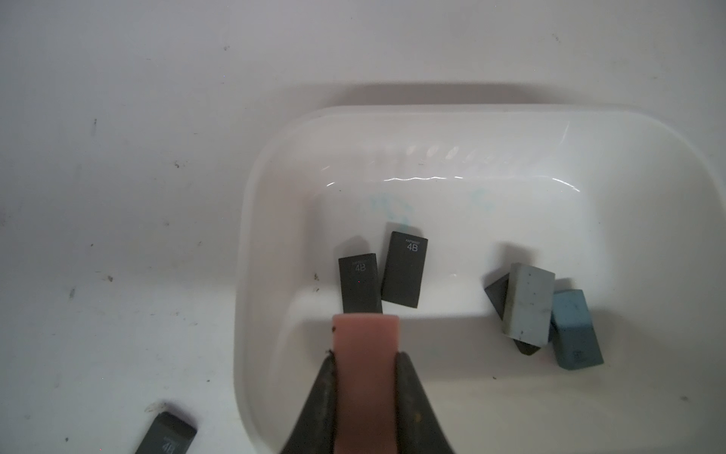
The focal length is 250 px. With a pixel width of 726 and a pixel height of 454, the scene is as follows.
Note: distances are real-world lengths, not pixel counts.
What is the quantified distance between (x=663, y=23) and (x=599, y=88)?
99 millimetres

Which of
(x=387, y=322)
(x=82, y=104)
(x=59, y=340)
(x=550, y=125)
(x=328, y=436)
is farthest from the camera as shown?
(x=82, y=104)

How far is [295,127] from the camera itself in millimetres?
131

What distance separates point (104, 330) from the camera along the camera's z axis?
0.170m

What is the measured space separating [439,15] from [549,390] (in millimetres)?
289

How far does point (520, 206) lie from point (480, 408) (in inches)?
5.26

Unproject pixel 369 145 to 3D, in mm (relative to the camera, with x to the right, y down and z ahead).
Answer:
(5, -44, 157)

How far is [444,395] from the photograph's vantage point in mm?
167

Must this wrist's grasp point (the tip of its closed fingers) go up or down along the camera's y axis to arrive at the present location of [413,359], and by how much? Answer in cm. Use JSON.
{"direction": "down", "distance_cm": 3.5}

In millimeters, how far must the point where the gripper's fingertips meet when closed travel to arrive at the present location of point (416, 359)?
90

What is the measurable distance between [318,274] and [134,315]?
4.97 inches

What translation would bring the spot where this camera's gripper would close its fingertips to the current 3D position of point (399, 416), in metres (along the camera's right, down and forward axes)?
(0.011, 0.002, -0.022)

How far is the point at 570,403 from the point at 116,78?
0.401 meters

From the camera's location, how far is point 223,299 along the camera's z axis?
6.92 inches

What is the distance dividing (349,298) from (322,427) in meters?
0.102

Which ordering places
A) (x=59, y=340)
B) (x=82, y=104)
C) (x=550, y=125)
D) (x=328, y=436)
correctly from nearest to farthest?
(x=328, y=436) → (x=550, y=125) → (x=59, y=340) → (x=82, y=104)

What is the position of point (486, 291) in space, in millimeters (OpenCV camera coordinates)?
(87, 46, 178)

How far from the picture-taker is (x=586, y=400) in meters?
0.160

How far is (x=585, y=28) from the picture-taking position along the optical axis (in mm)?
230

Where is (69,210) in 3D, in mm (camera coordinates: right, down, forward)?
(-212, -8, 185)

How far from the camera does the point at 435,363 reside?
16.9 centimetres

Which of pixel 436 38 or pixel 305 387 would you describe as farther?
pixel 436 38

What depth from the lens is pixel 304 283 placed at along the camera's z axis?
17.6cm

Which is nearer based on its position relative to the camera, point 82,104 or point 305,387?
point 305,387

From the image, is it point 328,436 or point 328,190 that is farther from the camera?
point 328,190

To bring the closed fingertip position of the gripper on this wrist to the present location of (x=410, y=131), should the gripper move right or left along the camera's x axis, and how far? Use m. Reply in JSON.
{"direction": "right", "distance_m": 0.028}

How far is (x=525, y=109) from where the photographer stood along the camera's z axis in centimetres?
13.8
